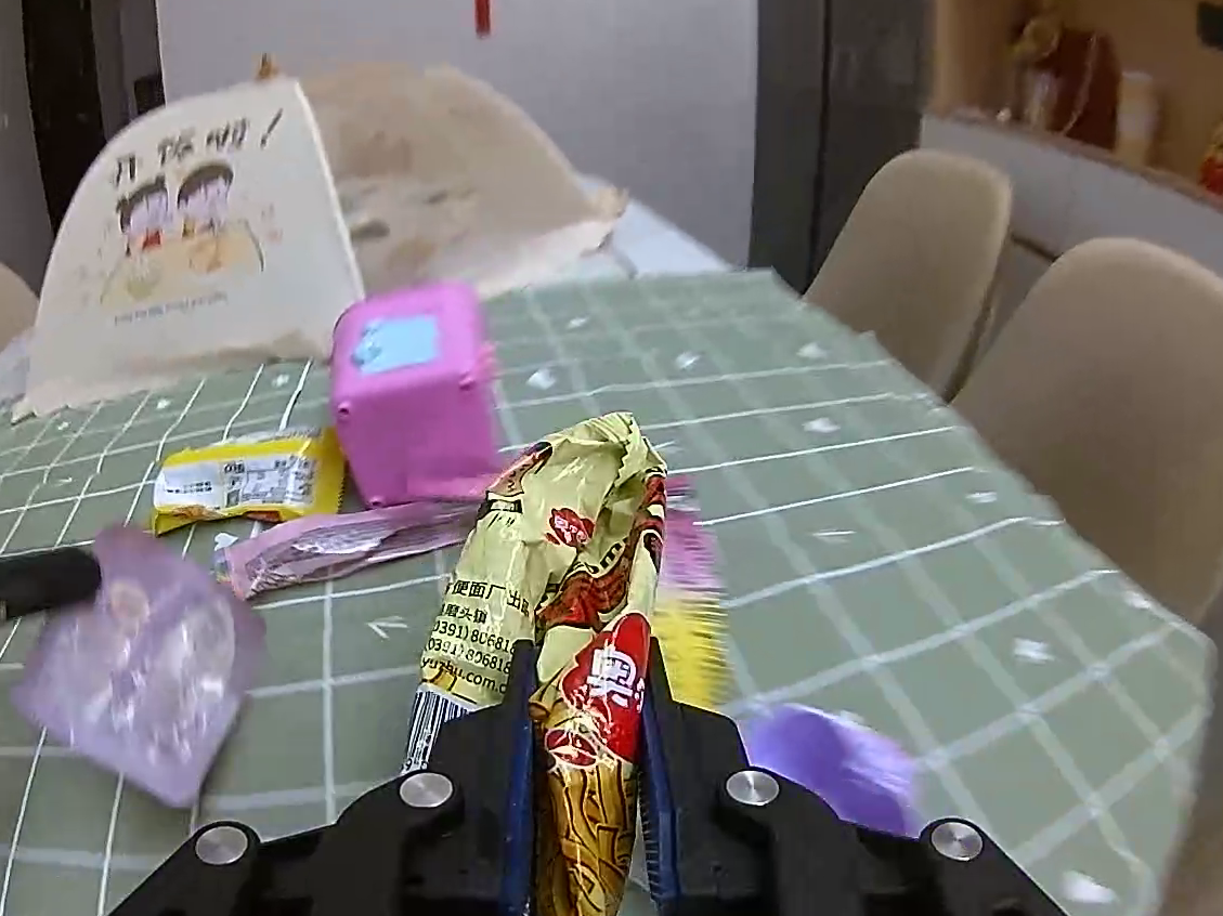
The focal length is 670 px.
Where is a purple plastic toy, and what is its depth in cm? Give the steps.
Position in the image: (415, 409)
Edges: (332, 404), (492, 385)
Span in the image = sqrt((492 - 332)**2 + (404 - 385)**2) = 161 px
Real span ~ 7.1 cm
Distance = focal length * real span / span in the image = 670 * 7.1 / 161 = 29.5 cm
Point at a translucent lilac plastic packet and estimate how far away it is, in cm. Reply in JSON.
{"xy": [138, 678], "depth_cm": 16.6}
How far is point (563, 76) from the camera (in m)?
1.691
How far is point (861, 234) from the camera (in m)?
1.040
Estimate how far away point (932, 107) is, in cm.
104.8
